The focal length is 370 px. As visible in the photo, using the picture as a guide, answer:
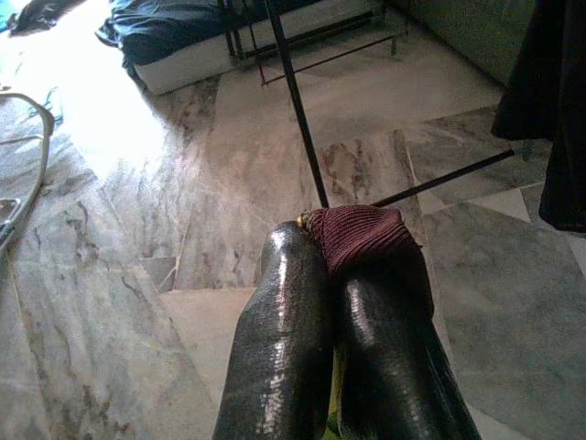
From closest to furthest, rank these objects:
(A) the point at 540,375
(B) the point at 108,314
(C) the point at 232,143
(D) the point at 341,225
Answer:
1. (D) the point at 341,225
2. (A) the point at 540,375
3. (B) the point at 108,314
4. (C) the point at 232,143

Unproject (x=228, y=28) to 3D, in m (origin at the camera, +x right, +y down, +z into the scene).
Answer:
(-0.204, -0.572, 1.105)

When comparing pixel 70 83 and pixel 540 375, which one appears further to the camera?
pixel 70 83

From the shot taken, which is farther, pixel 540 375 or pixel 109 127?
pixel 109 127

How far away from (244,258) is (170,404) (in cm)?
32.4

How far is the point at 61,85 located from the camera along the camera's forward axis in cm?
133.1

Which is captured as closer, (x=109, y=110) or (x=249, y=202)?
(x=249, y=202)

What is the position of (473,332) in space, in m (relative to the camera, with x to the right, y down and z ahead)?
(0.337, 0.213, 0.705)

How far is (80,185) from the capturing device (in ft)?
3.43

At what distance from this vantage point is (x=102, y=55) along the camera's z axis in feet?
4.62

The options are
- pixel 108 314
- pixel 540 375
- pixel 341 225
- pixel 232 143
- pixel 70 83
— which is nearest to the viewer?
pixel 341 225

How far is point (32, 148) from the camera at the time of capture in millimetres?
1146

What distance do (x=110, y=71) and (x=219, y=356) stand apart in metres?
1.15

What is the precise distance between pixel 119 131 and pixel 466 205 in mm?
1021

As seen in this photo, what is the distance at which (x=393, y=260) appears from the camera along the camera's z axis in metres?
0.07

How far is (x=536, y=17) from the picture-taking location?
0.37m

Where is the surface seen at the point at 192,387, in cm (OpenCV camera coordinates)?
(-19.9, 31.9, 70.9)

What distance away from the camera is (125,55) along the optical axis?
113.1 cm

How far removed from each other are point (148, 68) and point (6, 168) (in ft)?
1.71

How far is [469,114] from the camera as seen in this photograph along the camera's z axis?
3.300 ft

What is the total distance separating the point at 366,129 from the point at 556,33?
66.6cm

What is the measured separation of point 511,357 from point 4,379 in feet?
3.27

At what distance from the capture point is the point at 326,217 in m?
0.08
